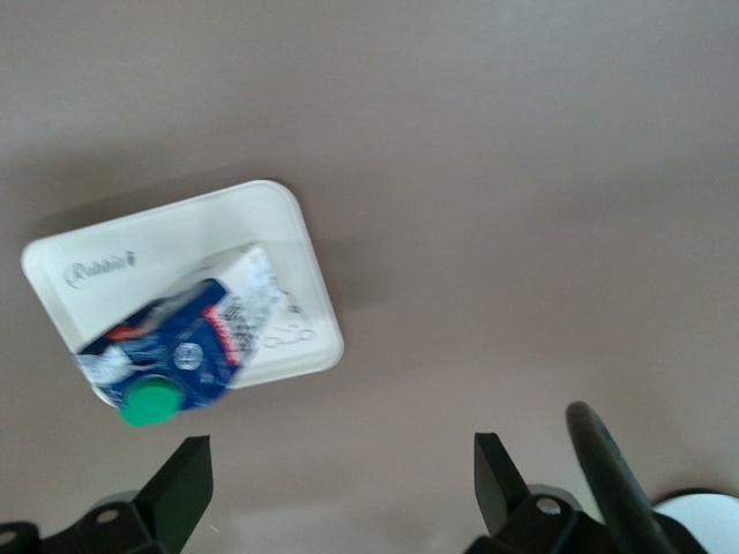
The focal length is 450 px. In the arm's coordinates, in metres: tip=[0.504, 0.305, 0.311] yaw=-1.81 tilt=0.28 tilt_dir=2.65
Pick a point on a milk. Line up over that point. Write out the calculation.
Milk: pixel (185, 345)
Where the gripper would land: (379, 225)
Error right in the picture ≈ -0.117 m
Error up in the picture ≈ -0.031 m
Picture right, in the arm's axes = (cos(yaw), sin(yaw)) = (cos(-1.81), sin(-1.81)) = (-0.237, -0.972)
Picture up, in the arm's axes = (-sin(yaw), cos(yaw)) = (0.972, -0.237)
Move = error right × picture right + error up × picture up = -0.117 × (-0.237, -0.972) + (-0.031) × (0.972, -0.237) = (-0.002, 0.121) m
Goal = tip + move = (0.504, 0.305) + (-0.002, 0.121) = (0.502, 0.426) m
Distance to move = √((-0.002)² + 0.121²) = 0.121 m
Already lined up (within 0.02 m)? 0.121 ≥ 0.02, so no
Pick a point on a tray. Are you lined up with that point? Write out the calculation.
Tray: pixel (312, 267)
Where the gripper would land: (379, 225)
Error right in the picture ≈ -0.068 m
Error up in the picture ≈ -0.042 m
Picture right, in the arm's axes = (cos(yaw), sin(yaw)) = (cos(-1.81), sin(-1.81)) = (-0.237, -0.972)
Picture up, in the arm's axes = (-sin(yaw), cos(yaw)) = (0.972, -0.237)
Move = error right × picture right + error up × picture up = -0.068 × (-0.237, -0.972) + (-0.042) × (0.972, -0.237) = (-0.025, 0.076) m
Goal = tip + move = (0.504, 0.305) + (-0.025, 0.076) = (0.479, 0.381) m
Distance to move = √((-0.025)² + 0.076²) = 0.080 m
Lined up (within 0.02 m)? 0.080 ≥ 0.02, so no
